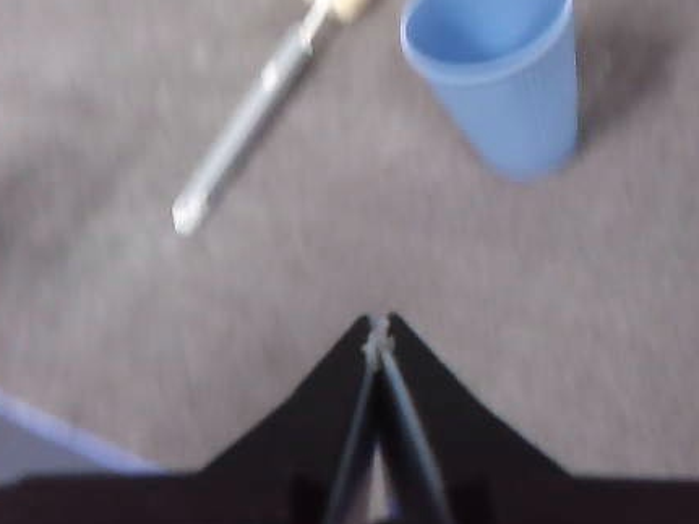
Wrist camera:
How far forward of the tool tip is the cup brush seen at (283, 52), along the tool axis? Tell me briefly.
Roughly 404 mm ahead of the tips.
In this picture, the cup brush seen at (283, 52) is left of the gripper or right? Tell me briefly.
Should be left.
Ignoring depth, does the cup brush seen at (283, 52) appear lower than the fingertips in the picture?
No.
